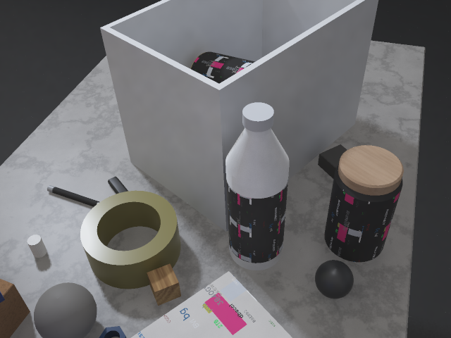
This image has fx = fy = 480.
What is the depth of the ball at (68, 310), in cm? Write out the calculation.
Real span ≈ 6.1 cm
Edge pixels: (34, 310), (96, 310)
Span in the image = 96 - 34 = 62 px
Distance from the camera = focal length · real span / span in the image = 480 · 6.1 / 62 = 47.2 cm
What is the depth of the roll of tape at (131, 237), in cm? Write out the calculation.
Real span ≈ 12.4 cm
Edge pixels: (117, 193), (147, 285)
Span in the image = √((147 - 117)² + (285 - 193)²) = 97 px
Distance from the camera = focal length · real span / span in the image = 480 · 12.4 / 97 = 61.4 cm
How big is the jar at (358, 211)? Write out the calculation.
Real span ≈ 14.1 cm
Edge pixels: (344, 258), (378, 147)
Span in the image = √((378 - 344)² + (258 - 147)²) = 116 px
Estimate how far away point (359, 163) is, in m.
0.52
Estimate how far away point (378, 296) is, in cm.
55.3
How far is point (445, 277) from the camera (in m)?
1.50
